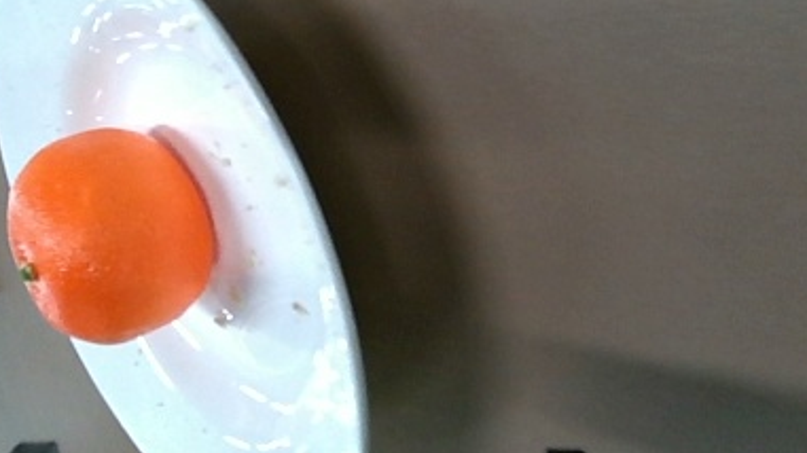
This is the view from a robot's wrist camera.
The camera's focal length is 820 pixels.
Operator: With the gripper at the image centre, which of its sides is more likely to bump the white plate at (238, 399), right or left?
Robot: left
Operator: Suppose you trimmed away the right half of the picture. Would most of the orange at (111, 223) remain?
Robot: yes
